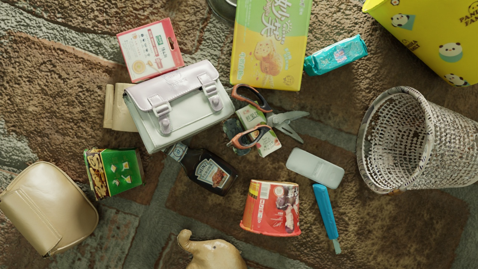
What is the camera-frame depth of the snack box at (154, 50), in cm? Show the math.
Edges: (124, 59), (177, 42)
Real size parallel to the image plane ≈ 12.8 cm
Apparent size = sqrt((177 - 124)^2 + (59 - 42)^2) = 56 px
Focal length ≈ 340 px
Distance from the camera = focal length * real size / apparent size = 340 * 12.8 / 56 = 77.7 cm
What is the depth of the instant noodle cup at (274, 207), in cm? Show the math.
Edges: (239, 223), (299, 223)
Real size parallel to the image plane ≈ 13.4 cm
Apparent size = 299 - 239 = 60 px
Distance from the camera = focal length * real size / apparent size = 340 * 13.4 / 60 = 75.9 cm
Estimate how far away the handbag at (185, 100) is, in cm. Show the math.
Edges: (135, 124), (222, 83)
Real size parallel to the image plane ≈ 20.4 cm
Apparent size = sqrt((222 - 135)^2 + (124 - 83)^2) = 96 px
Distance from the camera = focal length * real size / apparent size = 340 * 20.4 / 96 = 72.2 cm
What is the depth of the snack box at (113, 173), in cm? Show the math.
Edges: (87, 173), (143, 173)
Real size parallel to the image plane ≈ 12.7 cm
Apparent size = 143 - 87 = 56 px
Distance from the camera = focal length * real size / apparent size = 340 * 12.7 / 56 = 77.1 cm
